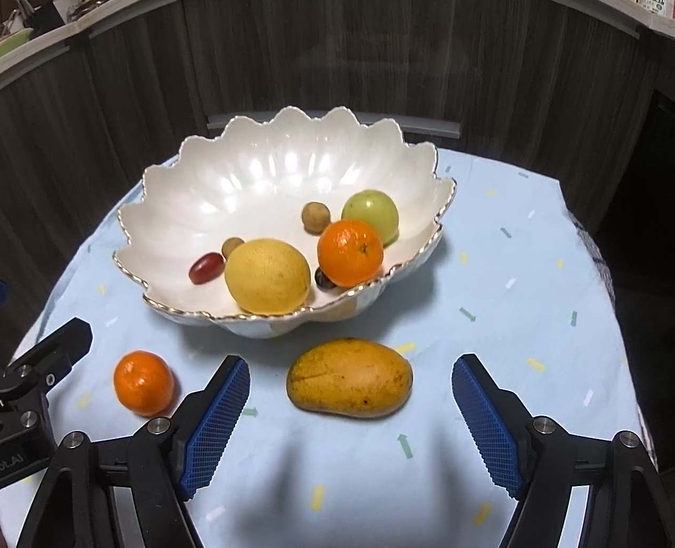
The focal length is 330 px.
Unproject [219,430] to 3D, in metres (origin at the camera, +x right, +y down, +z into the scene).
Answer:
(-0.035, 0.046, 0.084)

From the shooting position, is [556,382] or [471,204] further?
[471,204]

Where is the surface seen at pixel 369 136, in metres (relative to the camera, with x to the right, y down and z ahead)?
(0.033, -0.146, 0.324)

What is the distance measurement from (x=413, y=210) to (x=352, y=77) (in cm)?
44.2

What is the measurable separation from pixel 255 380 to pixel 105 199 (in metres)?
0.94

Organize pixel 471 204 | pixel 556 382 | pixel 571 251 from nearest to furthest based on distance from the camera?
pixel 556 382 → pixel 571 251 → pixel 471 204

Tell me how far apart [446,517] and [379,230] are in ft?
0.69

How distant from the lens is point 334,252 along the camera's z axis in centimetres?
21.8

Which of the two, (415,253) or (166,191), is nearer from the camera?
(415,253)

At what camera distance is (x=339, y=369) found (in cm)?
18.0

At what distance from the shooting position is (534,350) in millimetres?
203

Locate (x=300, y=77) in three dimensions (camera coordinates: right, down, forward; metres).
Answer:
(-0.079, -0.402, 0.578)

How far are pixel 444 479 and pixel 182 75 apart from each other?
84.4cm

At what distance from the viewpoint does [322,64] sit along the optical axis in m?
0.55

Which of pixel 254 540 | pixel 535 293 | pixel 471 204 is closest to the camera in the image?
pixel 254 540

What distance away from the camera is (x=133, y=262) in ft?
0.69

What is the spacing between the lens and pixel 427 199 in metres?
0.26

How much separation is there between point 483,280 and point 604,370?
5.07 inches

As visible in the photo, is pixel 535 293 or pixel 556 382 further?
pixel 535 293

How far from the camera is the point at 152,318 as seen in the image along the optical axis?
0.796ft

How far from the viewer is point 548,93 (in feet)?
1.54

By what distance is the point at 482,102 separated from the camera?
0.54 metres

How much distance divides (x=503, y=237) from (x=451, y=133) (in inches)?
16.18
